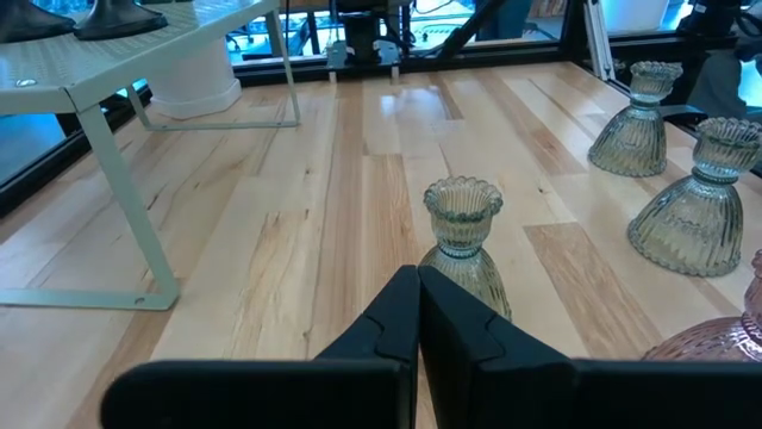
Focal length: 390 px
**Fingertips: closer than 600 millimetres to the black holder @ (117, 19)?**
yes

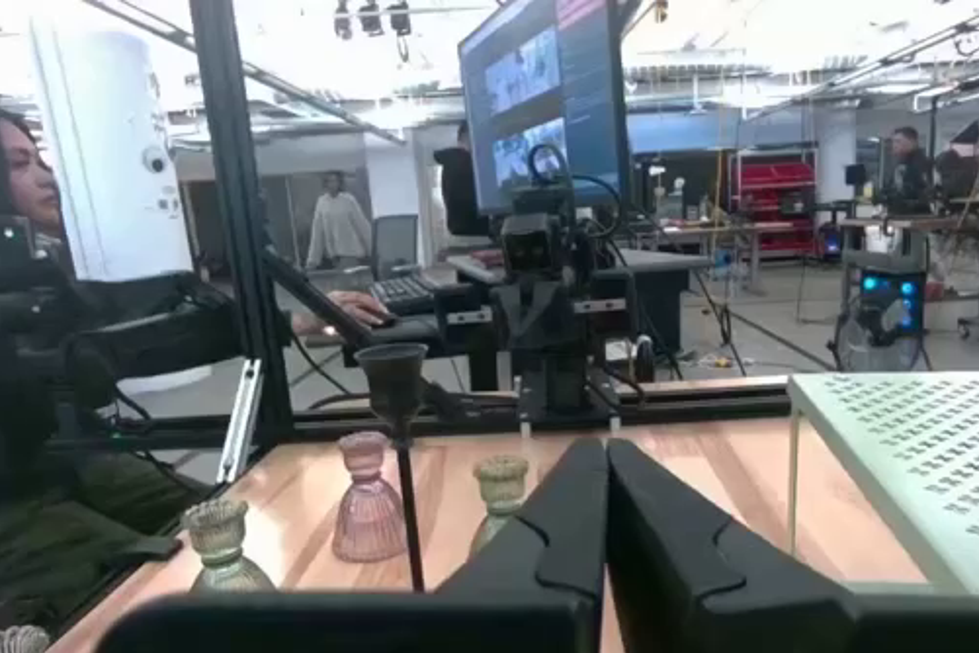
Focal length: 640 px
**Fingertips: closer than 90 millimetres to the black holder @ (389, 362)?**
no

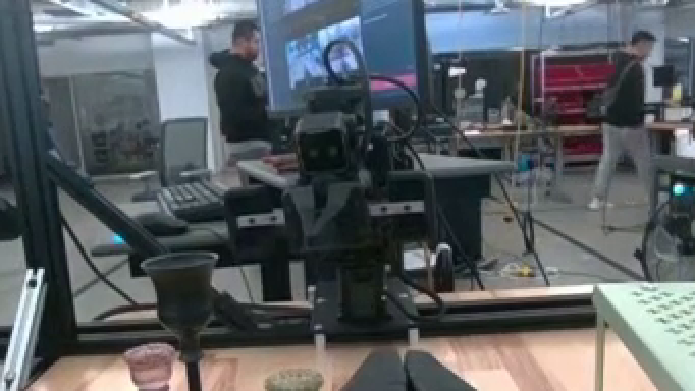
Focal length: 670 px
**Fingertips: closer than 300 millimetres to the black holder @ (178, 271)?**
yes

